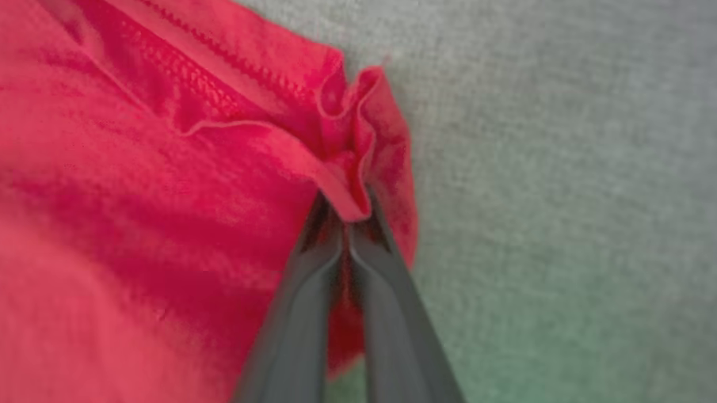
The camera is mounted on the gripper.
> Tell me how far into the scene the surface at x=506, y=19 sits, measured from the camera. Report lengths in mm.
105 mm
> From the camera's point of view, is the surface at x=387, y=1 more than 50 mm away? Answer yes or no.
yes
> what depth is the surface at x=371, y=25 at
Report lengths in mm.
110 mm
